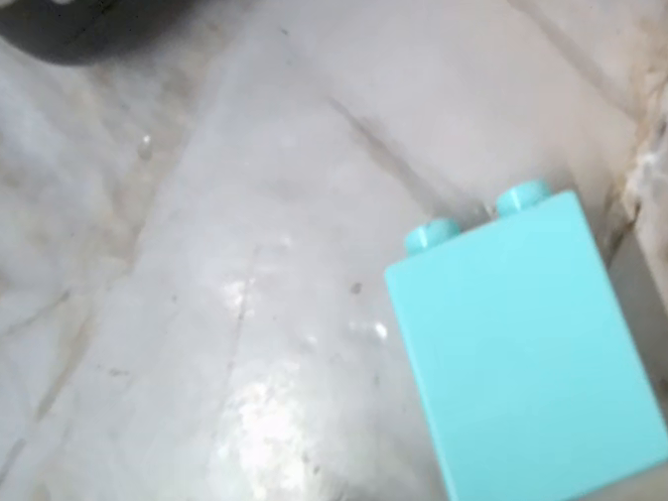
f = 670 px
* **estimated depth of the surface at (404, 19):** 12.7 centimetres
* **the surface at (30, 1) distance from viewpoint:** 12.0 centimetres
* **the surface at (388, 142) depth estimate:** 12.4 centimetres
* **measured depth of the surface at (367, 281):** 12.1 centimetres
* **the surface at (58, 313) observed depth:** 14.1 centimetres
